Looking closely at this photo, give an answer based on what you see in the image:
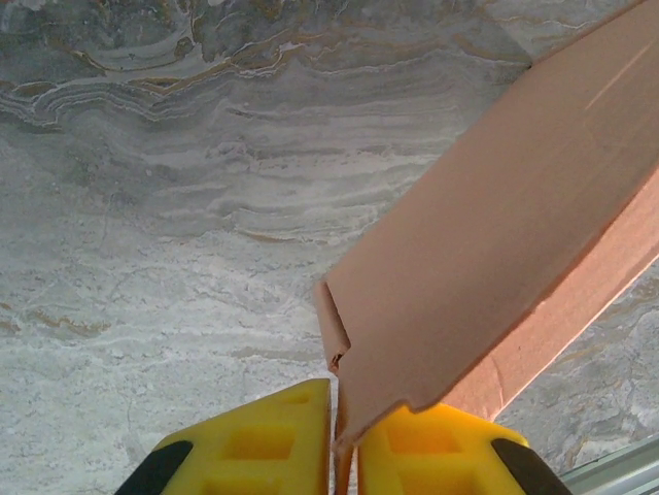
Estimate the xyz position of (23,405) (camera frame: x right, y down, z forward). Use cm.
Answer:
(-14.6, 7.4, 18.7)

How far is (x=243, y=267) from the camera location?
19.1 centimetres

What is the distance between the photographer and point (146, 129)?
0.585 feet

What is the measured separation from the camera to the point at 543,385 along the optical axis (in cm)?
21.7

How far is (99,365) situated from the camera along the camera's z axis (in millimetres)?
189

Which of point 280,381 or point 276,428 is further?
point 280,381

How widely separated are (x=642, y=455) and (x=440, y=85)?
235mm

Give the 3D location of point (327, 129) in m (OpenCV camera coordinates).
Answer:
(-0.003, -0.055, 0.187)

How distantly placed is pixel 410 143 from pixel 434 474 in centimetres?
16.0

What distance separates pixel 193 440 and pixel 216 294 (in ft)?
0.43

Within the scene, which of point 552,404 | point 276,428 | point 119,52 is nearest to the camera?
point 276,428

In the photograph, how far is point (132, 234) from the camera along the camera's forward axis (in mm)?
183

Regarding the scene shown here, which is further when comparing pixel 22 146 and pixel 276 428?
pixel 22 146

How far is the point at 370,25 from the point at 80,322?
0.19 meters

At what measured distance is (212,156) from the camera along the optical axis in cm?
18.3

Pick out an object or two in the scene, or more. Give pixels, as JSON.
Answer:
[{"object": "box", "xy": [494, 259]}]

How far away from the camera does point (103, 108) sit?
0.575 ft

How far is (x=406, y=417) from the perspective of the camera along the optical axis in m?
0.07
